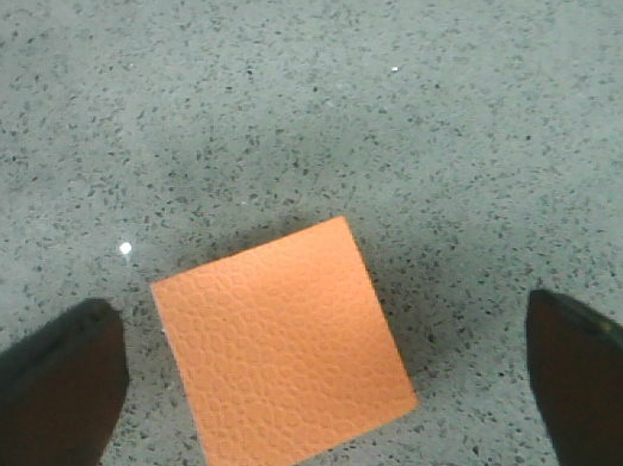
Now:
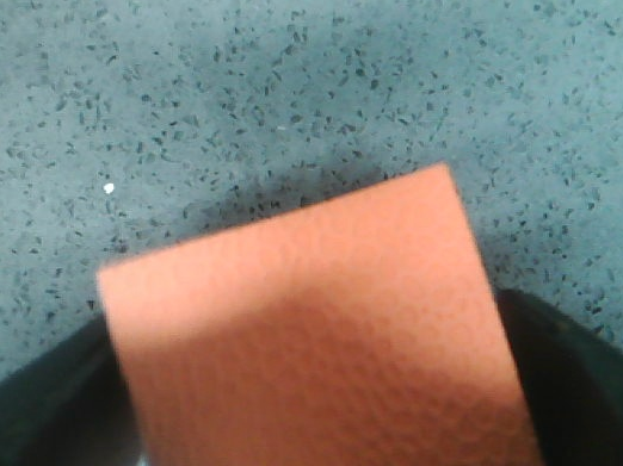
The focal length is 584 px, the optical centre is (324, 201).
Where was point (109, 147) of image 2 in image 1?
[125, 220]
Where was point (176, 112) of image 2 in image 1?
[171, 195]
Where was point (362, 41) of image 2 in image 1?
[296, 144]
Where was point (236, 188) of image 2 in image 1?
[214, 244]
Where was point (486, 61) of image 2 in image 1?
[379, 155]
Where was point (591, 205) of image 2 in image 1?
[452, 247]
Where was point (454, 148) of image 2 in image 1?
[360, 212]
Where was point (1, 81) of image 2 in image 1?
[49, 178]
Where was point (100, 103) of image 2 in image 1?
[119, 190]
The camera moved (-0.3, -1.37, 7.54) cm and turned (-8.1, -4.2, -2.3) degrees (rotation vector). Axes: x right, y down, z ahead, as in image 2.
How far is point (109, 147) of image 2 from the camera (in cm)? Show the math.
In image 1: (125, 220)
Lens distortion: small
With the camera's turn undone = (125, 220) rotated by (8.1, 4.2, 2.3) degrees = (172, 131)
Parallax in x = 172 − 109 = 63 px
Pixels from centre = 172 − 324 = -152 px
Depth = (focal length × move right − pixels from centre × move ahead) / parallax = (584 × (-0.3) − (-152) × 7.54) / 63 = (-175.2 − (-1146.08)) / 63 = 970.88 / 63 = 15.4 cm
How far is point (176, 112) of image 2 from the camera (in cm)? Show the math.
In image 1: (171, 195)
Lens distortion: small
With the camera's turn undone = (171, 195) rotated by (8.1, 4.2, 2.3) degrees = (216, 107)
Parallax in x = 216 − 176 = 40 px
Pixels from centre = 216 − 324 = -108 px
Depth = (focal length × move right − pixels from centre × move ahead) / parallax = (584 × (-0.3) − (-108) × 7.54) / 40 = (-175.2 − (-814.32)) / 40 = 639.12 / 40 = 16.0 cm
